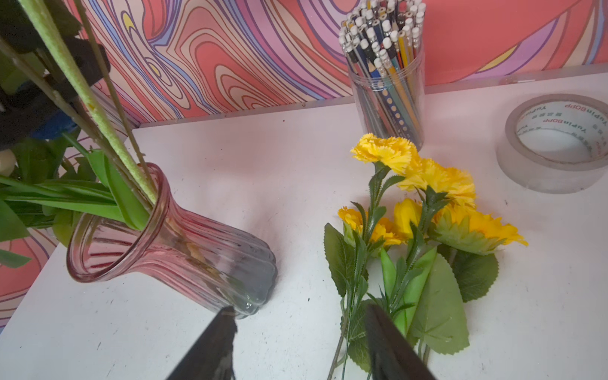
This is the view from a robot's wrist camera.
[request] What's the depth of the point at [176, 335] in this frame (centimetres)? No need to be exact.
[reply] 39cm
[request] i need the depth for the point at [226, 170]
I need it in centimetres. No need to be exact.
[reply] 52cm
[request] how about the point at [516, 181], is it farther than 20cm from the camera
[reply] yes
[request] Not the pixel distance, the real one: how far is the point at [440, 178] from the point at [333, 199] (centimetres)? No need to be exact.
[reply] 17cm
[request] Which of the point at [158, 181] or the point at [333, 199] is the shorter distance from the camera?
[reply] the point at [158, 181]
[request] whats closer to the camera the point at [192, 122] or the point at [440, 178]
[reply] the point at [440, 178]
